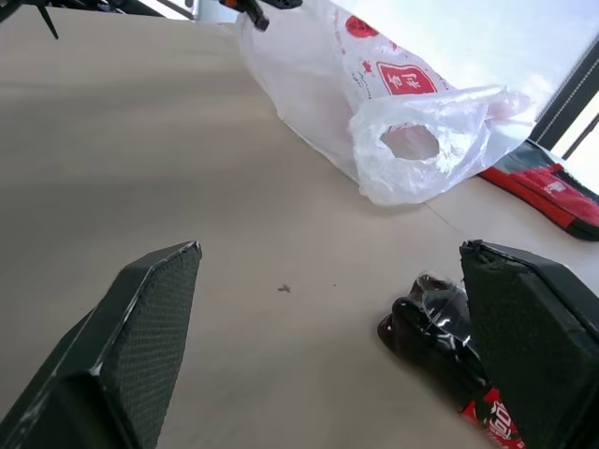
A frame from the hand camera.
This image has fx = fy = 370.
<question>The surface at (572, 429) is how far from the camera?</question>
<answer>6.0cm.</answer>
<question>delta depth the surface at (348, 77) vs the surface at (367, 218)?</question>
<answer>7.2cm.</answer>
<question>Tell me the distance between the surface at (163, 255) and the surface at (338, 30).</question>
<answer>42.5cm.</answer>
